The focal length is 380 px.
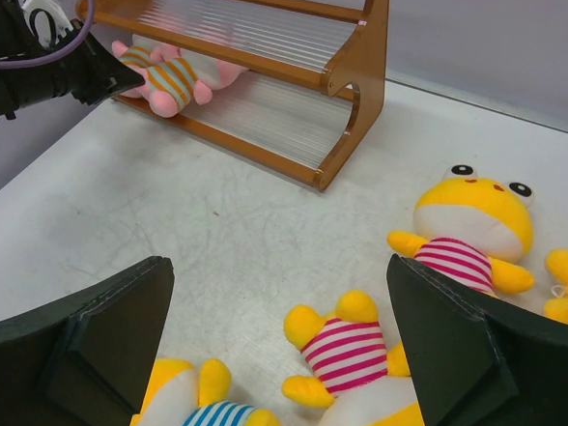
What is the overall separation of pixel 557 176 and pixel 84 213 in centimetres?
67.6

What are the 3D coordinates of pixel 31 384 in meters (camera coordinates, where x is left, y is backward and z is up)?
(0.045, -0.067, -0.031)

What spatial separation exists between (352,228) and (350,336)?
0.561ft

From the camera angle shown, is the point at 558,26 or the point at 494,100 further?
the point at 494,100

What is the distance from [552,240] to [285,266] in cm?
31.5

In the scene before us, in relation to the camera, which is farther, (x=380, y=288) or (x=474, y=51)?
(x=474, y=51)

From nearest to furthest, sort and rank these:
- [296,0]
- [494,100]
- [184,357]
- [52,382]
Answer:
[52,382]
[184,357]
[296,0]
[494,100]

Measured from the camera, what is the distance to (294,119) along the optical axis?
62.0 cm

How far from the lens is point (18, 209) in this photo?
24.68 inches

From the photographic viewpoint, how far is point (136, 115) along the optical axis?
27.73 inches

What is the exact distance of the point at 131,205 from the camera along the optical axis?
0.59 m

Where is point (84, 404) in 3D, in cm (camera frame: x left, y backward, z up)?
(4.5, -8.5, -4.3)

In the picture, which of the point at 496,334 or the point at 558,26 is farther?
the point at 558,26

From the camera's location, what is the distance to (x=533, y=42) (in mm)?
490

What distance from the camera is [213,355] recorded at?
439 millimetres

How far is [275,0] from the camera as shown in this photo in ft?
1.75

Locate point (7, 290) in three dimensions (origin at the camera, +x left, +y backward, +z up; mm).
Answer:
(400, -541, -112)

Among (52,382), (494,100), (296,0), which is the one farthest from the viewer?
(494,100)

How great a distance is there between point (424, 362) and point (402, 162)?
45.6 cm

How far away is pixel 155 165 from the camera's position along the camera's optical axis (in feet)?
2.05

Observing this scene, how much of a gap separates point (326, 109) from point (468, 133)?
21.8 centimetres

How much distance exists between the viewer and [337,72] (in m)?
0.42

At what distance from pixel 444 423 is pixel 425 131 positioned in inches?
20.43
